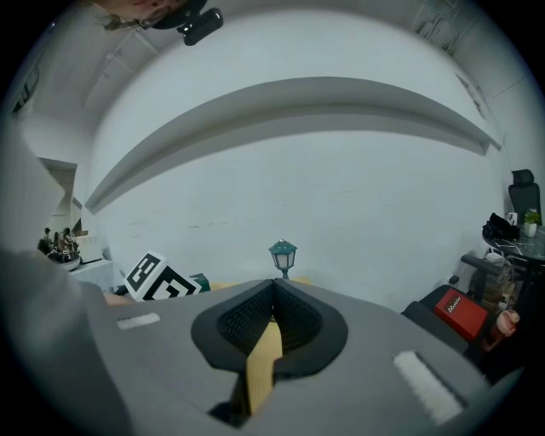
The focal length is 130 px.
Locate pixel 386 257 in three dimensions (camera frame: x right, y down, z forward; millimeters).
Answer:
(496, 183, 447)

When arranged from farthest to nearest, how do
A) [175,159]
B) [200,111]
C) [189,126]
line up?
[175,159]
[189,126]
[200,111]

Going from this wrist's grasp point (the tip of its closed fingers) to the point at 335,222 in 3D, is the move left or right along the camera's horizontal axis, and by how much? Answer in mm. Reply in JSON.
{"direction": "right", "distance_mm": 251}

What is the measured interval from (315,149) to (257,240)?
0.450 metres

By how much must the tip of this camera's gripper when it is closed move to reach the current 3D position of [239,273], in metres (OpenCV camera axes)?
(-0.146, 0.208, 0.438)

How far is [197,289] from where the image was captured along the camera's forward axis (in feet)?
0.489

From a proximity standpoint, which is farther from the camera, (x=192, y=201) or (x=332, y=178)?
(x=192, y=201)

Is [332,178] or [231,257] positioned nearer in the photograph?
[332,178]

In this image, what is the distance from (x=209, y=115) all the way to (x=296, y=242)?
26.77 inches

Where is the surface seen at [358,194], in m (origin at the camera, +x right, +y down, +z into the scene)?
(0.343, -0.087, 0.466)

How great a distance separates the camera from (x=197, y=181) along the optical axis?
0.567m

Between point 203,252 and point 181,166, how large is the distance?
0.467m

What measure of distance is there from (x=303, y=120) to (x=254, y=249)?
60.8 cm

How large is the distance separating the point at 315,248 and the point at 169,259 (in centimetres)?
78.6

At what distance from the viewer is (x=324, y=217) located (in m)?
0.488

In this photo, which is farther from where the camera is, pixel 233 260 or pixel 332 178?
pixel 233 260

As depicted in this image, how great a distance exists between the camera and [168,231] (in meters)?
0.605

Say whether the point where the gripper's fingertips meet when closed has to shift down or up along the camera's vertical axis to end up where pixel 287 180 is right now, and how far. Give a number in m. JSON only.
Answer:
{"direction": "up", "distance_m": 0.198}

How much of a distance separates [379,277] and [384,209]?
301mm

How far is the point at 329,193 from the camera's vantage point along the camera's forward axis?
19.05 inches

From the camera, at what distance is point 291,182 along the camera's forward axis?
1.654 feet

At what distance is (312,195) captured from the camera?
49.4cm

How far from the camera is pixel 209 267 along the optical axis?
567 mm

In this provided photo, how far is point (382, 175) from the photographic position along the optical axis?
1.463 ft

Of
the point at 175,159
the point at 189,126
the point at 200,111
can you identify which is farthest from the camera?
the point at 175,159

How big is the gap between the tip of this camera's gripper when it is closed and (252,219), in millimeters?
433

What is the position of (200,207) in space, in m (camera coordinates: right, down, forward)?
(-0.347, -0.041, 0.567)
